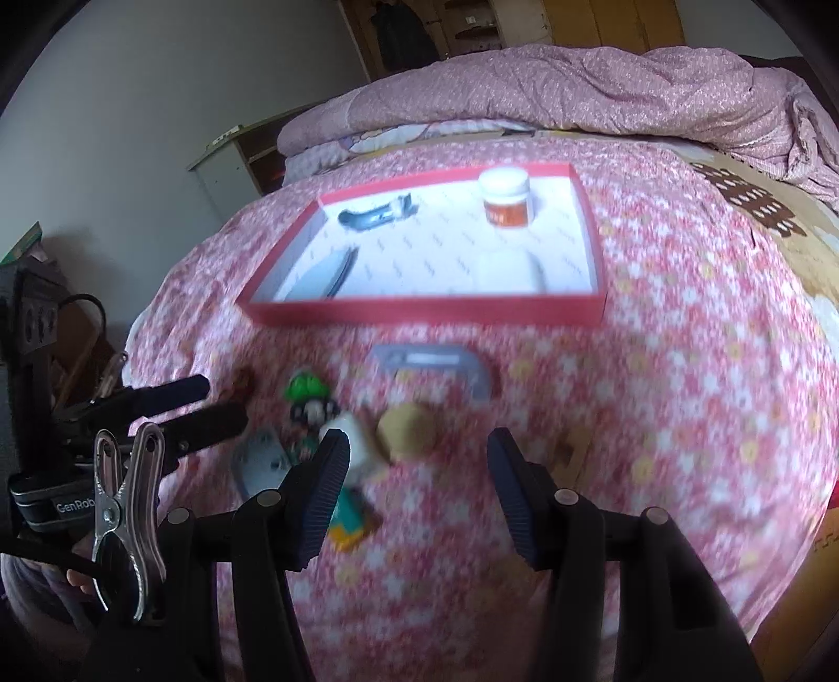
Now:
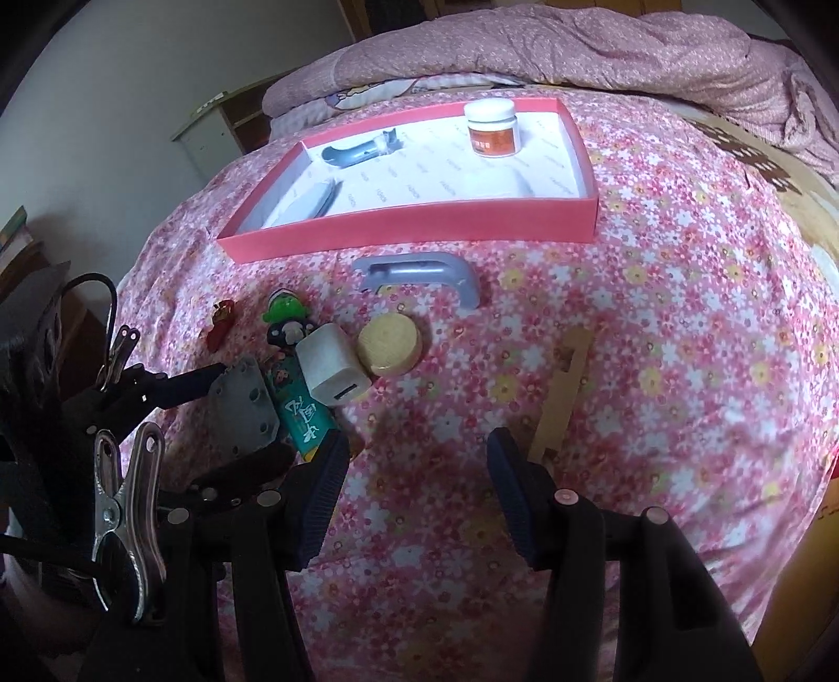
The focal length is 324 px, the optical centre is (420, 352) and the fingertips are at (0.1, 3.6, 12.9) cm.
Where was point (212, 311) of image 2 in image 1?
[231, 374]
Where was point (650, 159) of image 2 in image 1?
[659, 230]
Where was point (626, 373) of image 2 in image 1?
[621, 464]
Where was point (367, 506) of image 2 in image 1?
[385, 575]
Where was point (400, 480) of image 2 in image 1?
[414, 554]
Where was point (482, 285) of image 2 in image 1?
[493, 377]
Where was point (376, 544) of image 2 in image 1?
[392, 607]
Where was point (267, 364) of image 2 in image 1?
[290, 439]
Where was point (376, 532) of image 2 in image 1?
[392, 597]
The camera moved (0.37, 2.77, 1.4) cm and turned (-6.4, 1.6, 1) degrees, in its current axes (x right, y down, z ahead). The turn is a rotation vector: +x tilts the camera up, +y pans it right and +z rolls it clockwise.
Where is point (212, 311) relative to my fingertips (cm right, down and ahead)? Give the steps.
Same point in image 1: (231, 374)
Lens distortion: too large to triangulate
Depth by eye ~ 23.0 cm
Right of the camera ~ -17.5 cm
Down from the camera ~ -3.5 cm
Offset = (right, down, depth) - fingertips = (-17.5, -3.5, 23.0) - (0.1, 3.6, 12.9) = (-17.6, -7.1, 10.1) cm
If I closed now, would that point be between the fingertips? no
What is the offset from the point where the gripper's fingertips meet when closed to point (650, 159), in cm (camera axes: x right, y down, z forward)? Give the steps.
Same point in image 1: (659, 230)
Lens distortion: too large to triangulate
Depth by eye ~ 16.1 cm
Right of the camera ~ 17.1 cm
Down from the camera ~ -14.3 cm
Offset = (right, down, depth) - fingertips = (17.1, -14.3, 16.1) - (0.1, 3.6, 12.9) = (17.0, -17.9, 3.2) cm
If I closed now, would that point be between the fingertips? no
